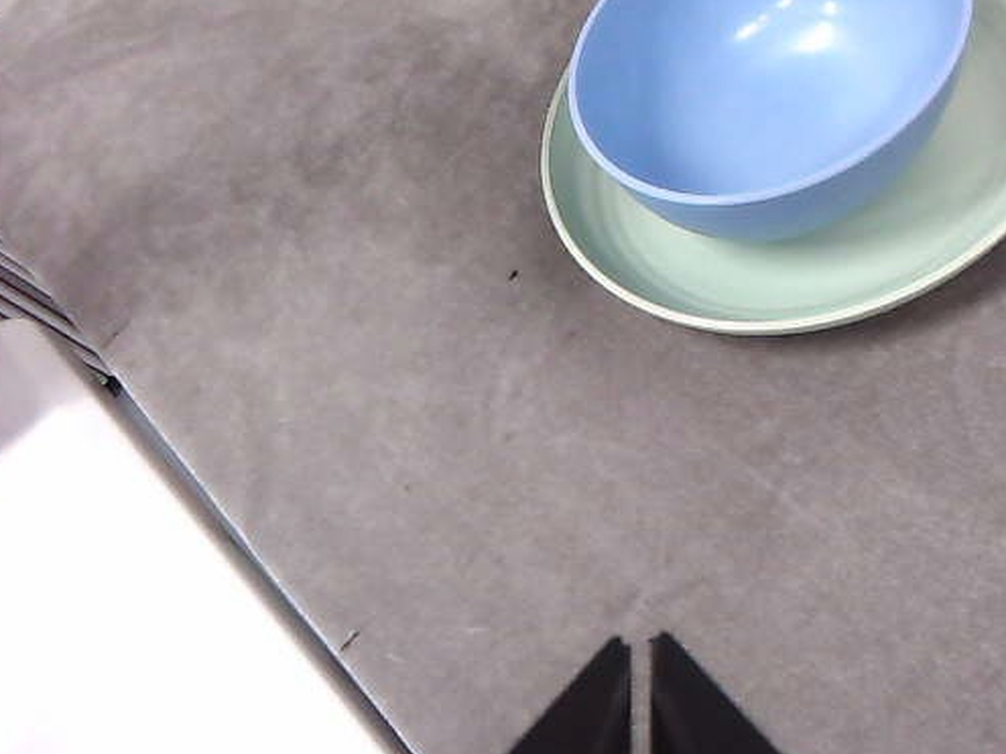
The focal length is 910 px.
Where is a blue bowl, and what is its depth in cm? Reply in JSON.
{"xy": [752, 94], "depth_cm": 36.9}
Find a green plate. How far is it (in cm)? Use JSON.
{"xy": [1000, 145], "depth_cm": 31.8}
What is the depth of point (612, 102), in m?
0.348
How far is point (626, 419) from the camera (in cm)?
33.4
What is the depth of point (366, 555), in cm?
34.5
